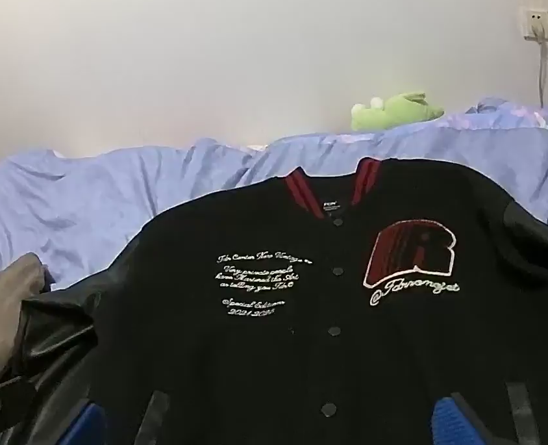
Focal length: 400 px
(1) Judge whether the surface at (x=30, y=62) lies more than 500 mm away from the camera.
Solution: yes
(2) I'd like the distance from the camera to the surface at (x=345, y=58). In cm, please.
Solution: 100.5
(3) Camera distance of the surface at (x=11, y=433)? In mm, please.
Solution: 396
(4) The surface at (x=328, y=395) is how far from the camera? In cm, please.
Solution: 36.6
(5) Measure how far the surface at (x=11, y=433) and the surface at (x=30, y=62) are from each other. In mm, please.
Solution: 1197
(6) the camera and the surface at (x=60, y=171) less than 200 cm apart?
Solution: yes
